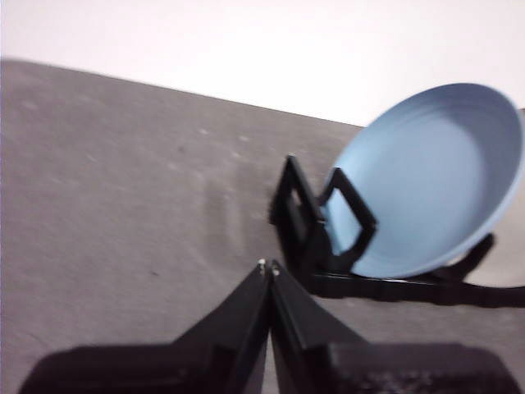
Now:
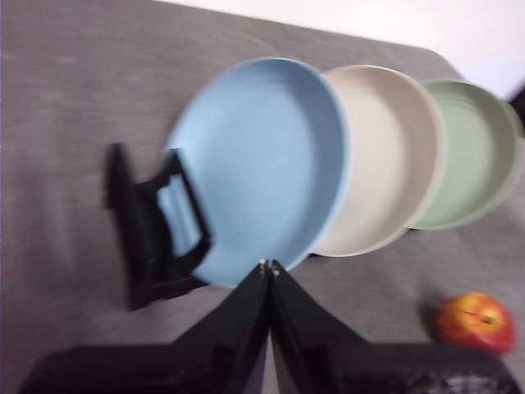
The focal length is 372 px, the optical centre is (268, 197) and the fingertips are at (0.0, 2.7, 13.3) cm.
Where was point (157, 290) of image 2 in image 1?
[316, 280]
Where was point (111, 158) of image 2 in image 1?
[284, 168]
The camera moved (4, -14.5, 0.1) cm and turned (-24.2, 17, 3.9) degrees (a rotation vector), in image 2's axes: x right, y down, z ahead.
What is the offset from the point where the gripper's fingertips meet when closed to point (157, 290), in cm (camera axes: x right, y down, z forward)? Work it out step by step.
In image 1: (316, 280)
Lens distortion: small
Corrected for the turn = (316, 280) rotated by (24.2, -17, -3.9) degrees = (203, 120)
Disparity in y = 120 - 290 = -170 px
Pixels from centre = 120 - 197 = -77 px
Depth = (focal length * move down - pixels from centre * move ahead) / disparity = (372 * (-14.5) - (-77) * 0.1) / (-170) = (-5394 - (-7.7)) / (-170) = -5386.3 / (-170) = 31.7 cm
Right of the camera = (x - centre x) * depth / focal length = (157 - 268) * 31.7 / 372 = -9.5 cm
Down from the camera = (y - centre y) * depth / focal length = (290 - 197) * 31.7 / 372 = 7.9 cm
Offset = (right, down, depth) - fingertips = (-9.5, 7.9, 31.7) - (0.0, 2.7, 13.3) = (-9.5, 5.2, 18.4) cm
Between the fingers? no
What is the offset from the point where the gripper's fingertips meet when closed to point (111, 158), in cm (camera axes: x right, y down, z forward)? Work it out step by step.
In image 1: (284, 168)
Lens distortion: small
Corrected for the turn = (284, 168) rotated by (24.2, -17, -3.9) degrees = (156, -9)
Disparity in y = -9 - 158 = -167 px
Pixels from centre = -9 - 197 = -206 px
Depth = (focal length * move down - pixels from centre * move ahead) / disparity = (372 * (-14.5) - (-206) * 0.1) / (-167) = (-5394 - (-20.6)) / (-167) = -5373.4 / (-167) = 32.2 cm
Right of the camera = (x - centre x) * depth / focal length = (111 - 268) * 32.2 / 372 = -13.6 cm
Down from the camera = (y - centre y) * depth / focal length = (158 - 197) * 32.2 / 372 = -3.4 cm
Offset = (right, down, depth) - fingertips = (-13.6, -3.4, 32.2) - (0.0, 2.7, 13.3) = (-13.6, -6.1, 18.9) cm
Between the fingers? no
